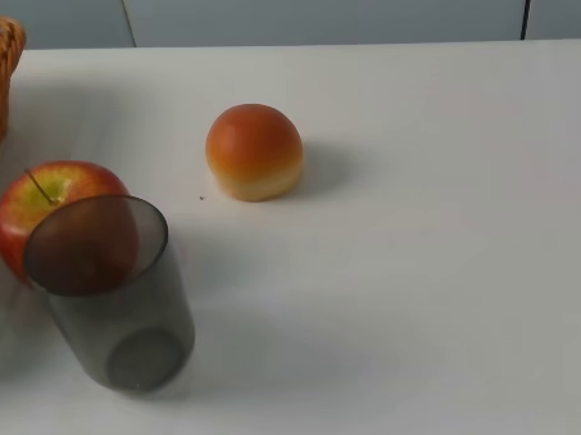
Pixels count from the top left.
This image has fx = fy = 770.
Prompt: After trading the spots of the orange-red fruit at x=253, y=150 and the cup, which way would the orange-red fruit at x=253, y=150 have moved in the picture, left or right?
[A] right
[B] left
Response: B

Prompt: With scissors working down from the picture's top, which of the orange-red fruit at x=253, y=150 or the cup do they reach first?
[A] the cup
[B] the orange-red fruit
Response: B

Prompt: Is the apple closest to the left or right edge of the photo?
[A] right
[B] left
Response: B

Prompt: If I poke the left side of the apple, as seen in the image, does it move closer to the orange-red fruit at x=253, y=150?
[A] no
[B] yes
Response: B

